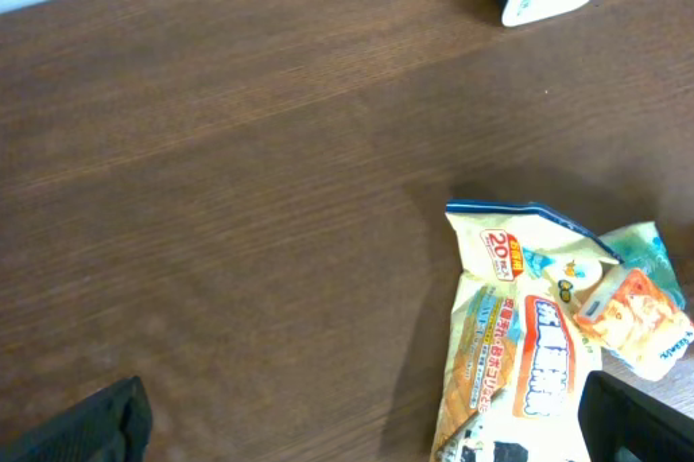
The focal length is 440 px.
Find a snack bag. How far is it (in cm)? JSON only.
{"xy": [523, 358], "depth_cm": 29.3}
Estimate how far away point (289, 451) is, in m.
0.330
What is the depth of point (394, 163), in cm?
35.9
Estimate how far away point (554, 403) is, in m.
0.294
